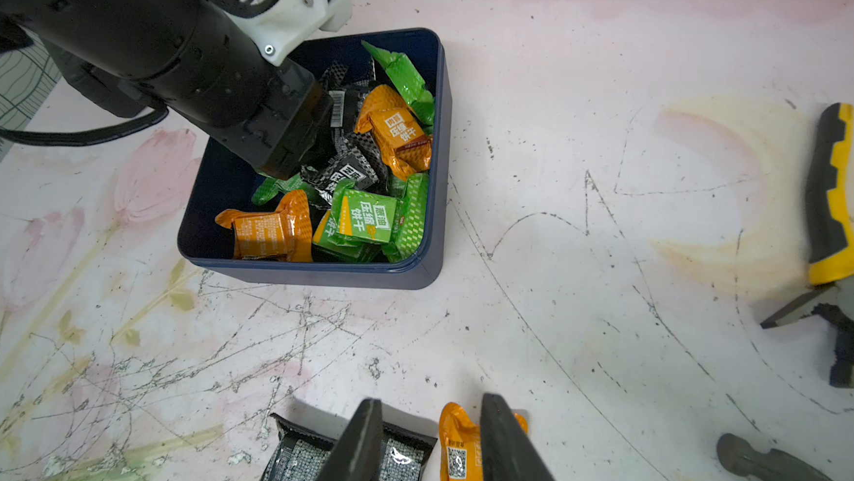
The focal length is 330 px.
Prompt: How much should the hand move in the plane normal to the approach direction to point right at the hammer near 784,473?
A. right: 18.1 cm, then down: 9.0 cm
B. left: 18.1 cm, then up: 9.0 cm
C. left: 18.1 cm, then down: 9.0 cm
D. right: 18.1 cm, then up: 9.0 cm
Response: A

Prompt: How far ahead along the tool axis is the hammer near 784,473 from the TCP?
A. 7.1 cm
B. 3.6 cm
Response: B

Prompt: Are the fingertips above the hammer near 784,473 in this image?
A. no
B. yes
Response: B

